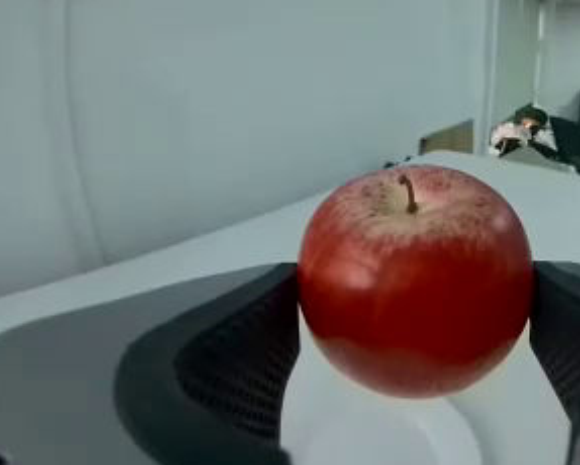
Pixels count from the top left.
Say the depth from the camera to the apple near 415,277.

about 6.8 cm

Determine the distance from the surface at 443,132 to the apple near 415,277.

about 136.9 cm

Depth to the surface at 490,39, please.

about 124.5 cm

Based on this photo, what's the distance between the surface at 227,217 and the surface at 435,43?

about 100.0 cm

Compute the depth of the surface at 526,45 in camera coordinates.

about 245.7 cm

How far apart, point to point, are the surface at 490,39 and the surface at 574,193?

about 141.8 cm

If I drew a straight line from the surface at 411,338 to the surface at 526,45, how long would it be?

about 430.6 cm

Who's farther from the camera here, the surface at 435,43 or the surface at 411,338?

the surface at 435,43

